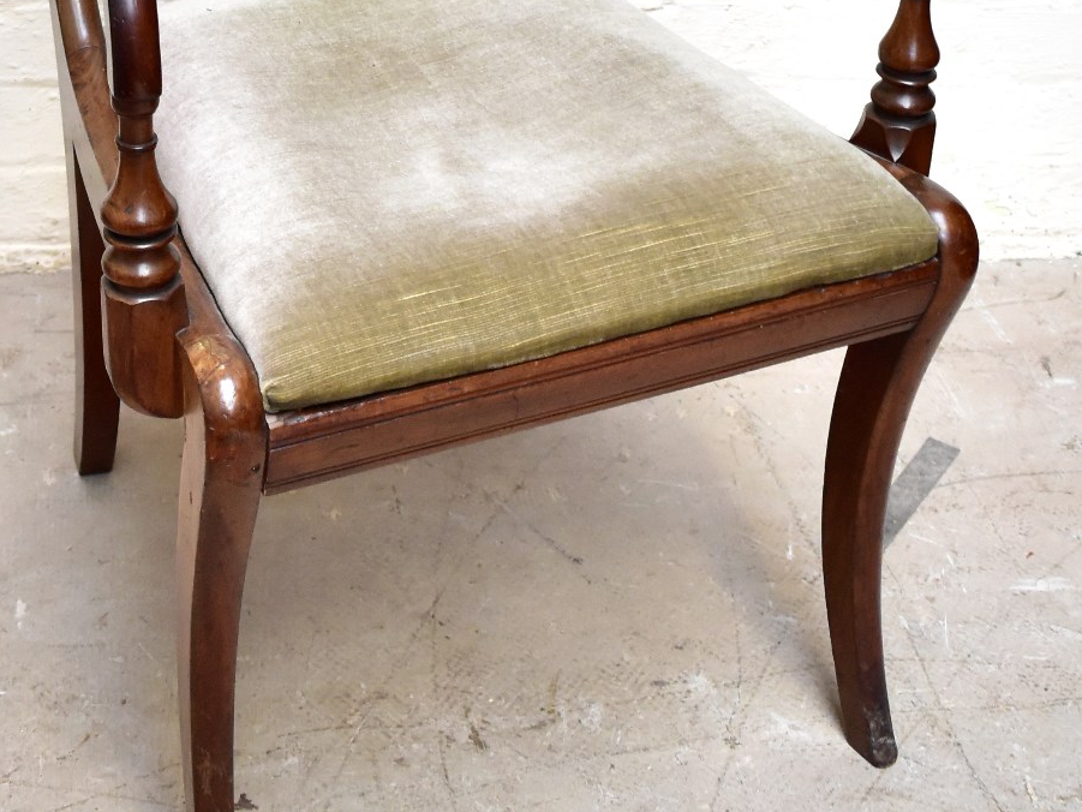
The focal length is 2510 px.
If I drew a straight line from the mahogany armchair at pixel 524,54 to the green velvet seat cushion at pixel 490,173, how long would it be in m?
=> 0.17
